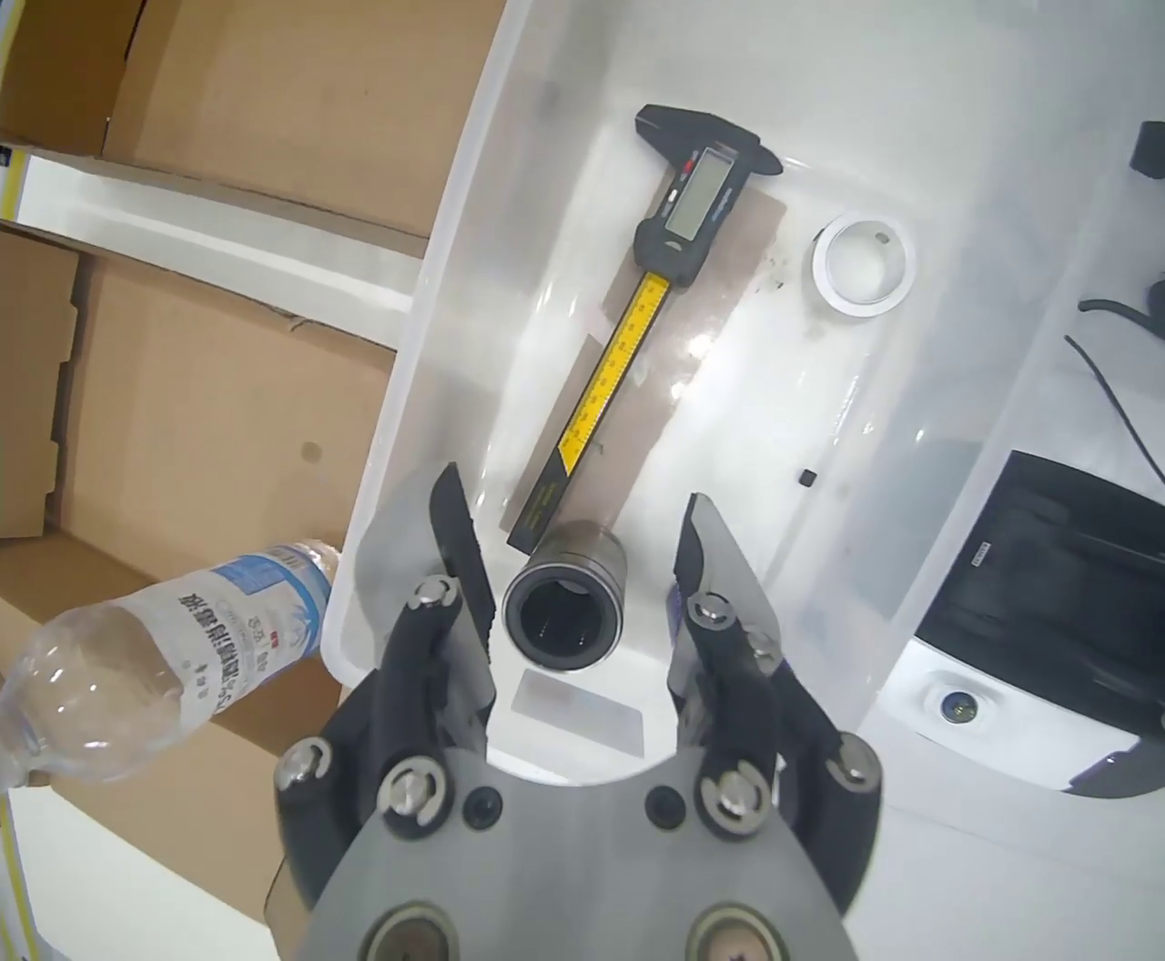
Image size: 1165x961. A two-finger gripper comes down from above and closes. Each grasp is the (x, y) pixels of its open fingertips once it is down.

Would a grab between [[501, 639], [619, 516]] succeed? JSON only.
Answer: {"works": true}

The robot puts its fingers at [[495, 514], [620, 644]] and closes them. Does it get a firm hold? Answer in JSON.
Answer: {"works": false, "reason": "off_balance"}

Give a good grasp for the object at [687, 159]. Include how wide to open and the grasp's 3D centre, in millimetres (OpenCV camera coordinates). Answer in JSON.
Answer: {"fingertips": [[492, 623], [623, 518]], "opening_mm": 84, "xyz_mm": [-9, 35, 208]}

